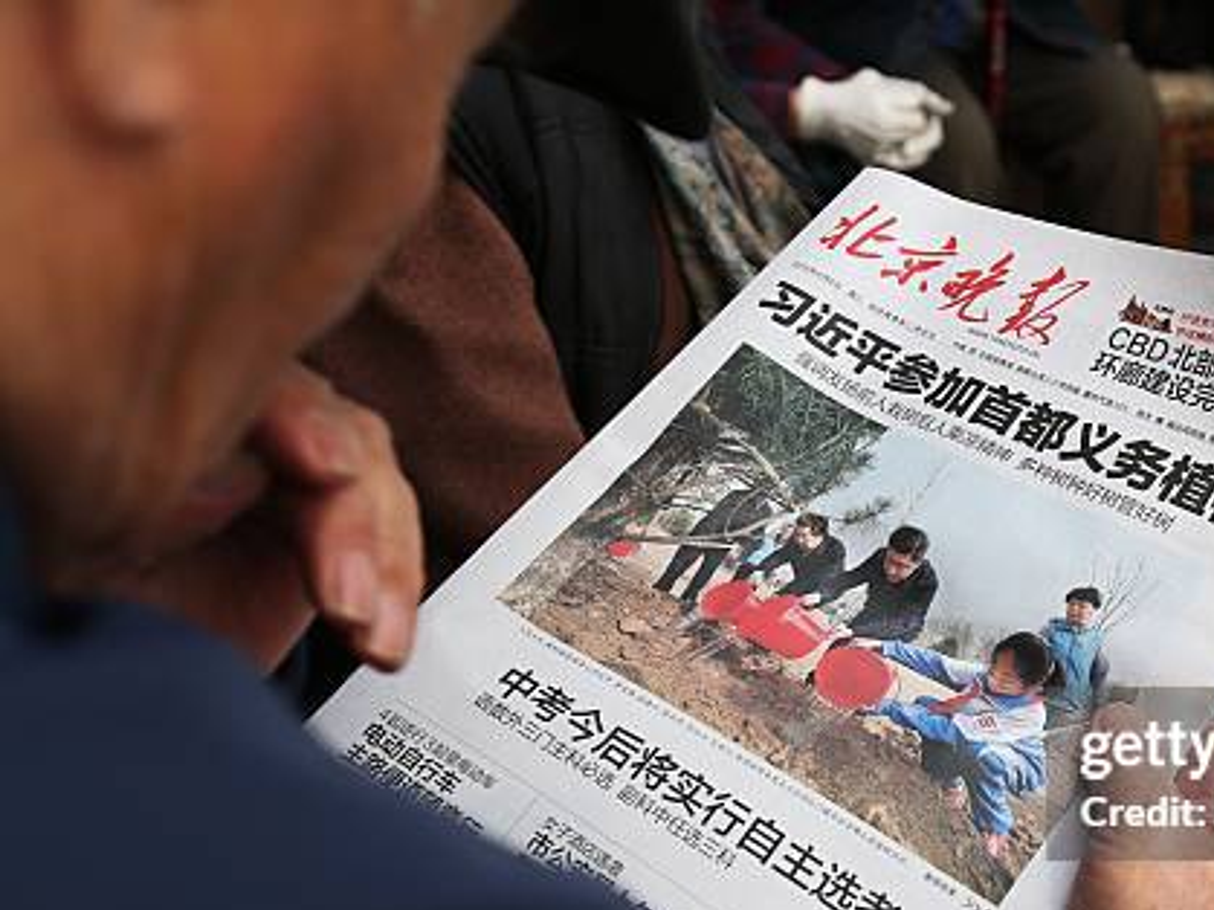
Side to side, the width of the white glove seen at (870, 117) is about 0.3 ft.
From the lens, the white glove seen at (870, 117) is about 8.5 ft away.
